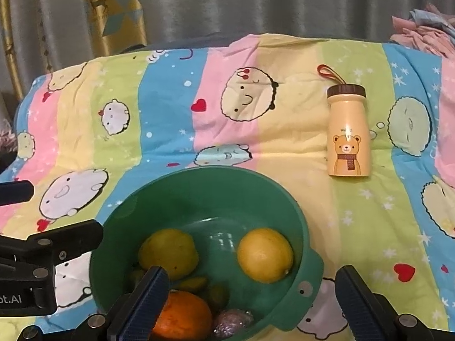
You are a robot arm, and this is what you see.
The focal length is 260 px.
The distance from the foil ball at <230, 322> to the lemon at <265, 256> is 6.9 centimeters.
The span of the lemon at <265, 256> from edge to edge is 5.5 centimeters.
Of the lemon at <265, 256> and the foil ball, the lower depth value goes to the foil ball.
